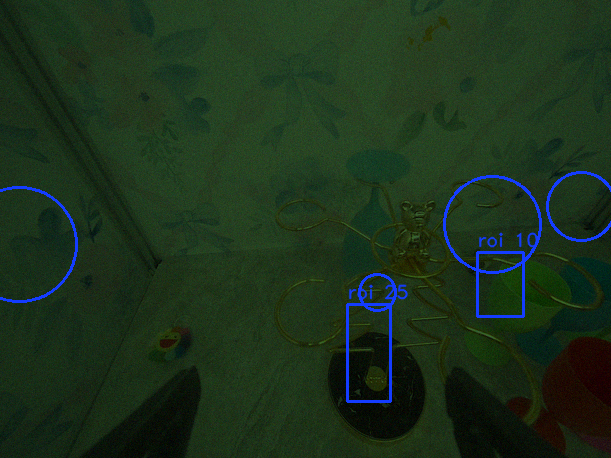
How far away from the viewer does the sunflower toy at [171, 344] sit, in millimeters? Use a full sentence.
The distance between the camera and the sunflower toy at [171, 344] comes out to 470 mm.
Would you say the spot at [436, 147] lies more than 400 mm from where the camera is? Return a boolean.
true
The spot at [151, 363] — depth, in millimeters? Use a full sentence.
The z-distance from the camera to the spot at [151, 363] is 466 mm.
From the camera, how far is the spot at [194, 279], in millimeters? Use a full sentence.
The depth of the spot at [194, 279] is 601 mm.
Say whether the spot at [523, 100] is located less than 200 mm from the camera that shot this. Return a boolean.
false
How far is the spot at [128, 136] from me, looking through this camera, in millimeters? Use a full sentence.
The range from the camera to the spot at [128, 136] is 508 mm.
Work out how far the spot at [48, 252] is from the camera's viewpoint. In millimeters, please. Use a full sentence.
The scene depth at the spot at [48, 252] is 439 mm.
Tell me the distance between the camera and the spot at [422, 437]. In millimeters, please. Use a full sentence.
The camera sees the spot at [422, 437] at a depth of 352 mm.
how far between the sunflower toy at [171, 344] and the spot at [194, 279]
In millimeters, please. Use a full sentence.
From the sunflower toy at [171, 344] to the spot at [194, 279] it is 156 mm.
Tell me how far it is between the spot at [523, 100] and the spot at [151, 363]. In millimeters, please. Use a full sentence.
A straight line from the spot at [523, 100] to the spot at [151, 363] would be 850 mm long.
